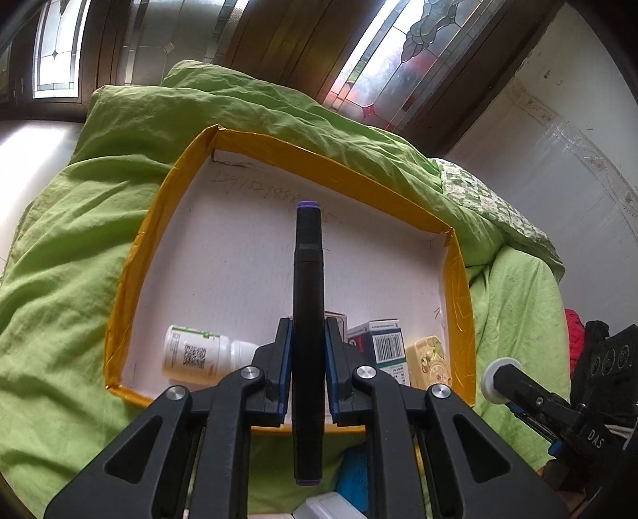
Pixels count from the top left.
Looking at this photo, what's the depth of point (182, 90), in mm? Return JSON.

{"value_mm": 184}

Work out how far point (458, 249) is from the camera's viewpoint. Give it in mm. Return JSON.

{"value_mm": 268}

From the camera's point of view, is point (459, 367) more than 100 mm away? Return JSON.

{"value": true}

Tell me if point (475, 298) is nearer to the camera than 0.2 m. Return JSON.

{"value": false}

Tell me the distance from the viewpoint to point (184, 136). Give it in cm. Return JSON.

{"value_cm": 19.3}

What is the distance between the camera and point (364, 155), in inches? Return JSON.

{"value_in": 10.2}

